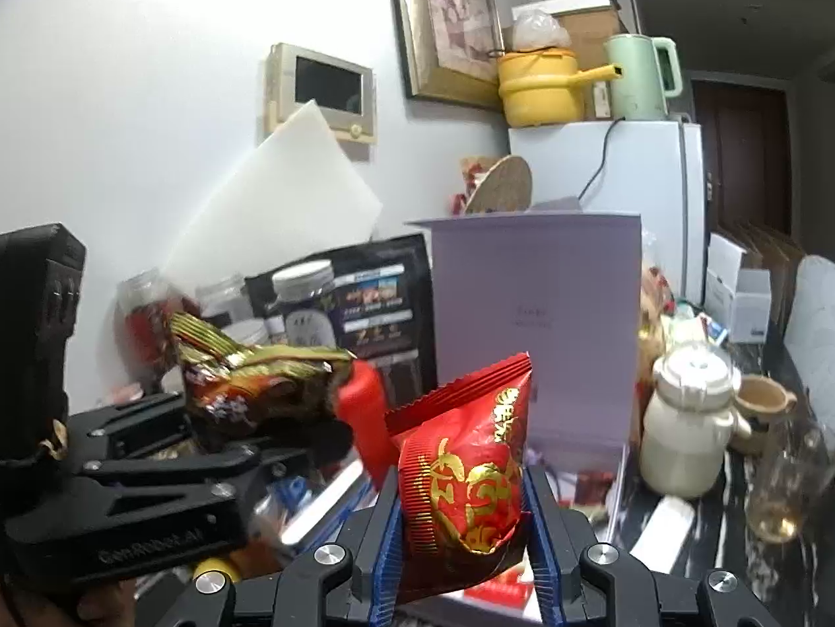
Prompt: Measured horizontally, which is nearer the right border of the photo: the white jar near (692,417) or the red sachet near (461,437)?
Response: the white jar

Prompt: If someone looked at this image through the back of the sheet, on which side of the red sachet near (461,437) would they see the white jar near (692,417), right or left?
Response: left

Prompt: If a torch held at the camera lights two identical objects, which ends up lit more strongly, the white jar near (692,417) or the red sachet near (461,437)?
Response: the red sachet

Prompt: If you resized a life-size image of the white jar near (692,417) to match the actual dimensions of the red sachet near (461,437), would you be enlarging it?
Response: no

Prompt: Is it a mistake to try to cover the red sachet near (461,437) with a cloth cut exactly to the outline of the white jar near (692,417)?
Response: no

